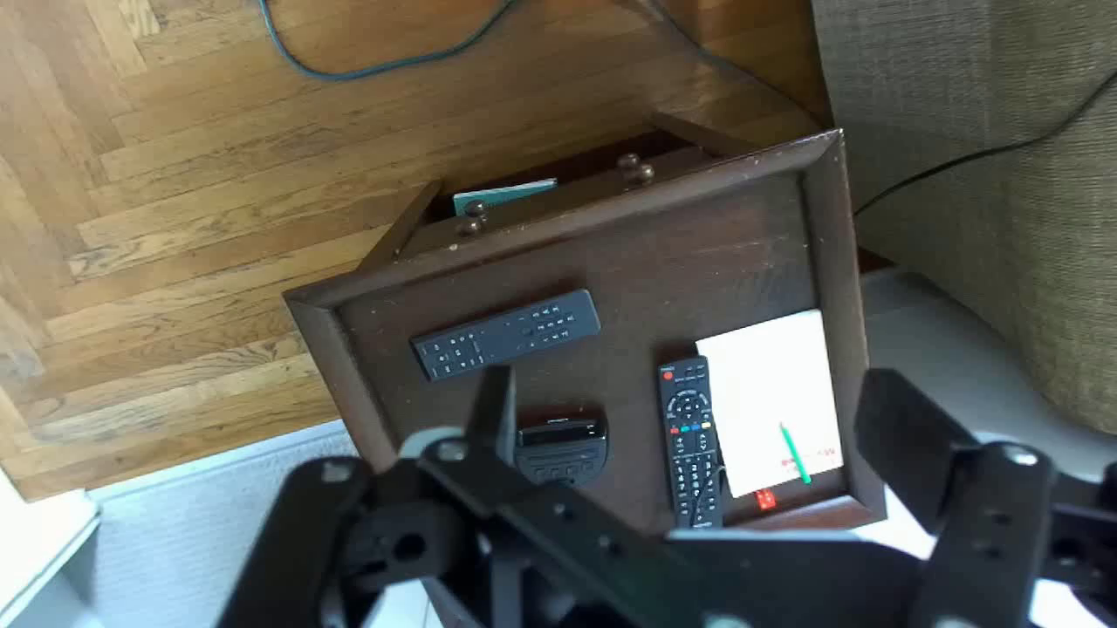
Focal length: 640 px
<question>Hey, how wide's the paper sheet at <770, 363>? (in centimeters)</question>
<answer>12.2 centimeters</answer>
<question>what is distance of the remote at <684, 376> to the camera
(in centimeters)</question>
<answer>63.2 centimeters</answer>
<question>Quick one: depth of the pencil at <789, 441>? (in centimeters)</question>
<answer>67.4 centimeters</answer>
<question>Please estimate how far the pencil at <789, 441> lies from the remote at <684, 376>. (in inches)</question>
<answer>5.7 inches</answer>
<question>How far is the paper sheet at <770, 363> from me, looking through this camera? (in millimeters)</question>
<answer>646 millimeters</answer>
